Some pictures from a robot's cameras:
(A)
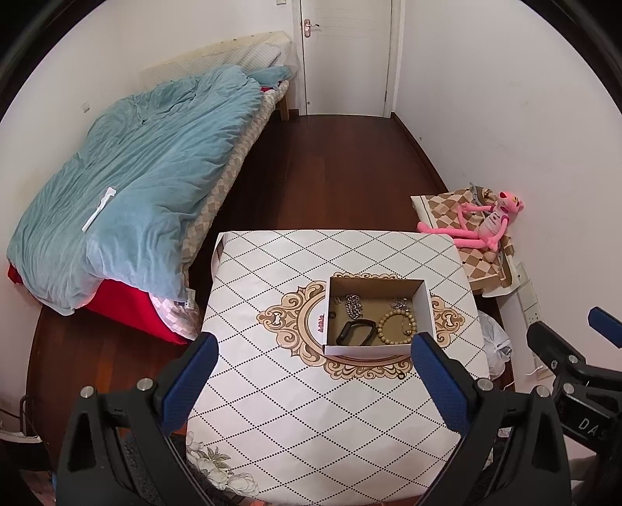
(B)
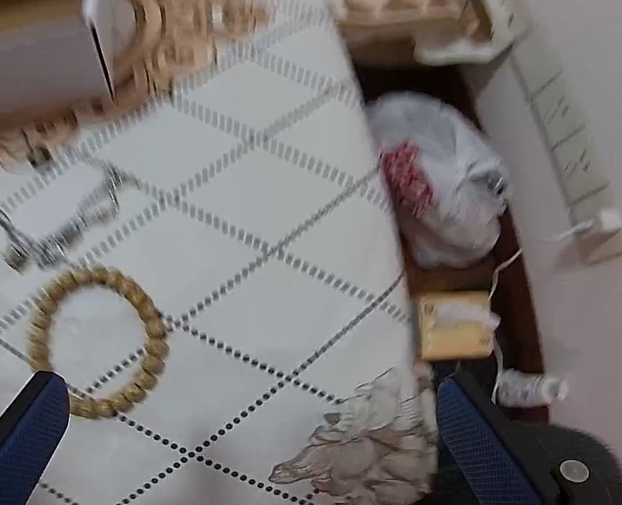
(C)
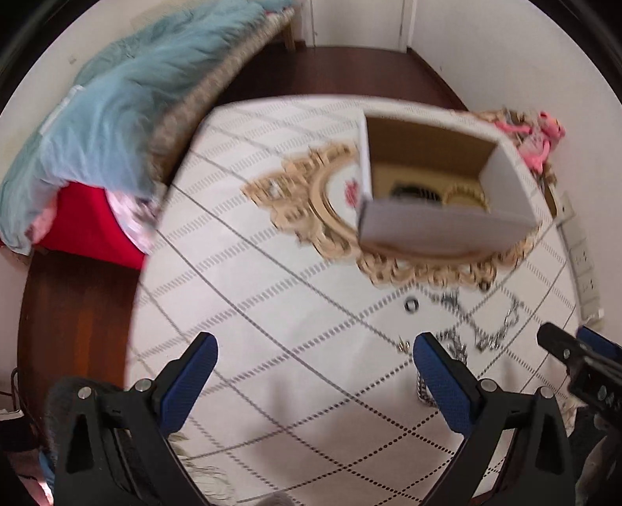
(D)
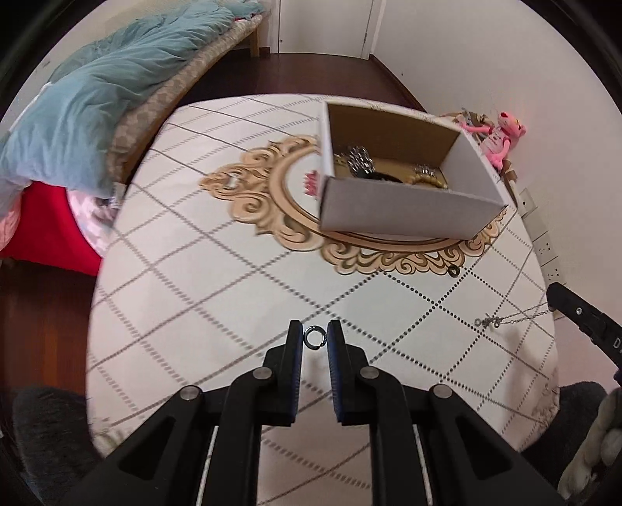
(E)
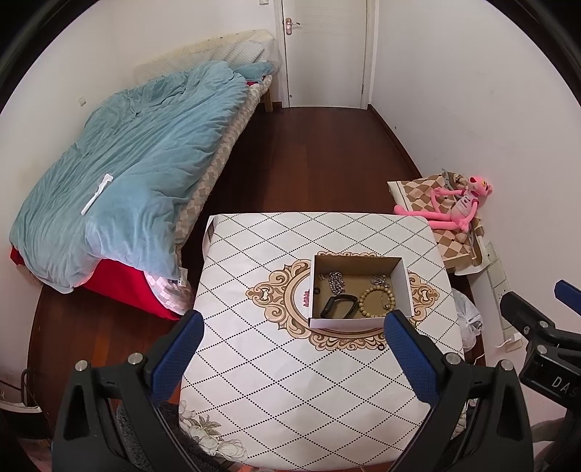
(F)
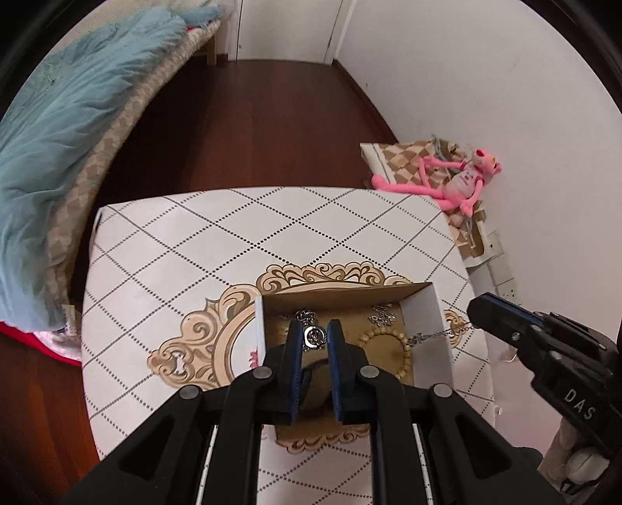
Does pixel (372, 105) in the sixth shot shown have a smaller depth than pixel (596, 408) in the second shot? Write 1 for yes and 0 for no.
0
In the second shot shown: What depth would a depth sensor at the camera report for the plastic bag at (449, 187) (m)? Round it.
0.60 m
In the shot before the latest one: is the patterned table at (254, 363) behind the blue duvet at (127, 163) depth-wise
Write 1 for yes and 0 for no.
0
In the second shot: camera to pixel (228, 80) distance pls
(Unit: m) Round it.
0.26 m
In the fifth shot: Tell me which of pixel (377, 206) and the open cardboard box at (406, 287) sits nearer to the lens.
the open cardboard box at (406, 287)
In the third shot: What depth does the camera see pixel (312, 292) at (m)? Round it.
0.21 m
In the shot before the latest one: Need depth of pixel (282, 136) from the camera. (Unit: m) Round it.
1.69 m
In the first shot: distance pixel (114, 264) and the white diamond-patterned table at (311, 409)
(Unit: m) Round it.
0.48 m
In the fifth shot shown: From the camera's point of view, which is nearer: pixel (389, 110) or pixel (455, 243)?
pixel (455, 243)
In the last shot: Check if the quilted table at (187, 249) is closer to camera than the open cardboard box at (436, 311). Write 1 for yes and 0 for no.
0
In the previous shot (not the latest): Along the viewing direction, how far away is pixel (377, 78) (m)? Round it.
1.61 m
